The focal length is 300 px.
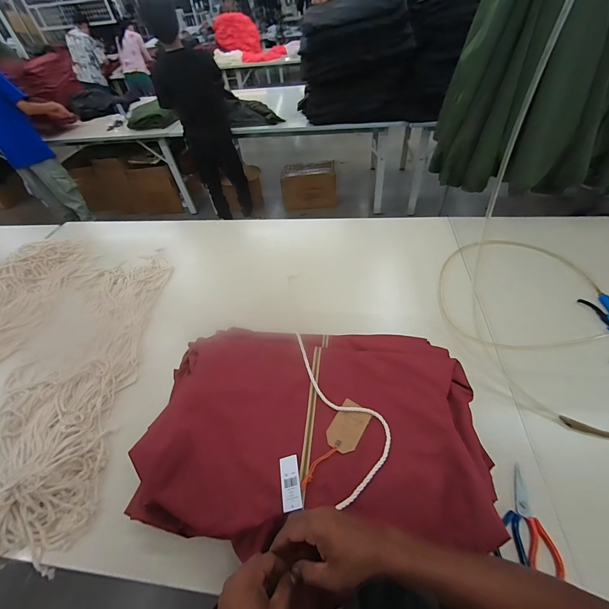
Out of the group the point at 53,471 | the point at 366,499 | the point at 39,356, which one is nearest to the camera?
the point at 366,499

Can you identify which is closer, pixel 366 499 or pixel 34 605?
pixel 366 499

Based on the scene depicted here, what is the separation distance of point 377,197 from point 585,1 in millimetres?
1664

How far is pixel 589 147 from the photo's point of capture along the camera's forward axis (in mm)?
1028

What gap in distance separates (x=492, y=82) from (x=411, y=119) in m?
1.149

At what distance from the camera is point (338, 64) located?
188.3 cm

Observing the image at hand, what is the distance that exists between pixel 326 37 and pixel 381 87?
1.455 ft

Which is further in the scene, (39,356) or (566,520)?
(39,356)

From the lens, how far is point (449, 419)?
54.7cm

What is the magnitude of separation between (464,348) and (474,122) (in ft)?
2.799

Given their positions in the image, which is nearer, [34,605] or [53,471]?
[53,471]

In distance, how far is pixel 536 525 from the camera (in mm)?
540

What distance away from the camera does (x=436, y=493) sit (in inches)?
19.12

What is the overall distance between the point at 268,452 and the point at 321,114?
7.354ft

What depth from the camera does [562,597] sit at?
303 mm

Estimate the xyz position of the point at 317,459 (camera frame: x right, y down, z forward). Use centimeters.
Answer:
(2.2, 27.3, 52.1)

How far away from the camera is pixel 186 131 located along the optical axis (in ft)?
6.797

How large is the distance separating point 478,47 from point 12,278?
1.776 m

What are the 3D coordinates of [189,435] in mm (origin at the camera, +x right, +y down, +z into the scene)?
(-211, 239, 541)

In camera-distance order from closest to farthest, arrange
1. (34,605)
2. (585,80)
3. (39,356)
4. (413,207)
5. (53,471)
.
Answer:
(53,471), (39,356), (585,80), (34,605), (413,207)

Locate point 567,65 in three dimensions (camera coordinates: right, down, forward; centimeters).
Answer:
(92.6, -84.1, 104.2)

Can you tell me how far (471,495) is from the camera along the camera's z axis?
47.5 centimetres

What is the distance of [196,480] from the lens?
0.505 metres
